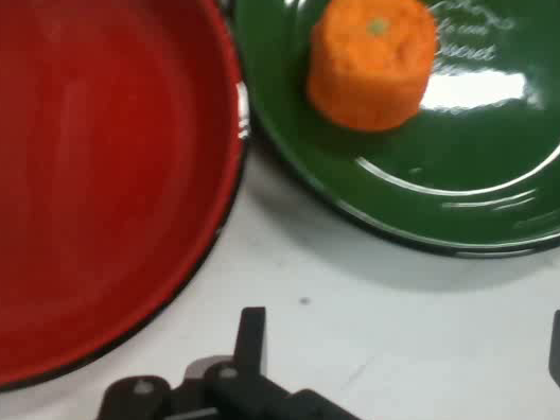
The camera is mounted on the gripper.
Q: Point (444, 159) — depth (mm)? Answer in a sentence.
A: In this image, the depth of point (444, 159) is roughly 321mm.
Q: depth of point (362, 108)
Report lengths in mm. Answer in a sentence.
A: The photo places point (362, 108) at a depth of 292mm.
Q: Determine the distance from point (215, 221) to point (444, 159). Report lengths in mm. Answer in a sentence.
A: In the real scene, point (215, 221) and point (444, 159) are separated by 124mm, point to point.
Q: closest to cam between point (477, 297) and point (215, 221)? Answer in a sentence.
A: When point (477, 297) and point (215, 221) are compared by distance to the camera, the closer is point (215, 221).
